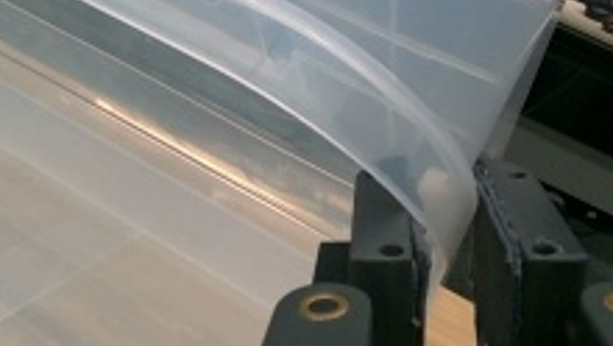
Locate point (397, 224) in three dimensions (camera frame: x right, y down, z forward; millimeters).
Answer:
(13, 7, 86)

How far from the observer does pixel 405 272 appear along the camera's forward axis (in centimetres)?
7.7

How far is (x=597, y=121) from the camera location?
1.741 metres

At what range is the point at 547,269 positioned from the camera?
0.235ft

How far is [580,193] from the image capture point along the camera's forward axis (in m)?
1.579

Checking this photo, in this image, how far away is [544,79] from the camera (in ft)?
5.737

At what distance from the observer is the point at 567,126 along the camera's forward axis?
1777 mm

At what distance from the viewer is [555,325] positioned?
73 mm

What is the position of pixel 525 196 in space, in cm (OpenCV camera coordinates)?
(3.3, 0.4, 8.9)

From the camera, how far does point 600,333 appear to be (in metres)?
0.062

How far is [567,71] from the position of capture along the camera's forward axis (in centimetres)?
171.3
